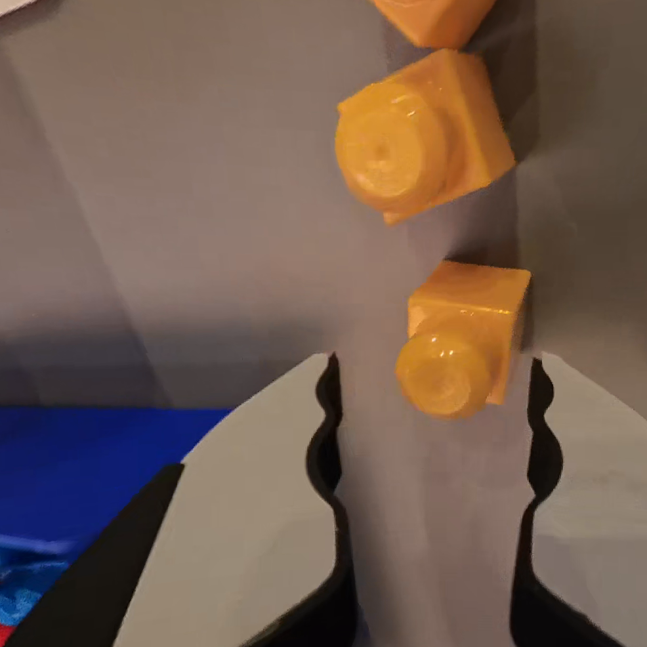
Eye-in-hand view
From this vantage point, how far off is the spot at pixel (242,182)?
roughly 21.0 cm
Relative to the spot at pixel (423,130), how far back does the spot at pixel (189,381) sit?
roughly 14.9 cm
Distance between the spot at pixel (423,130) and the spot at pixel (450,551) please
roughly 19.4 cm
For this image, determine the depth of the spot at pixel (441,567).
roughly 24.0 cm
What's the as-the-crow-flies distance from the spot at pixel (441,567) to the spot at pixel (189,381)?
roughly 15.0 cm
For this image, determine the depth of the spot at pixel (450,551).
roughly 23.4 cm
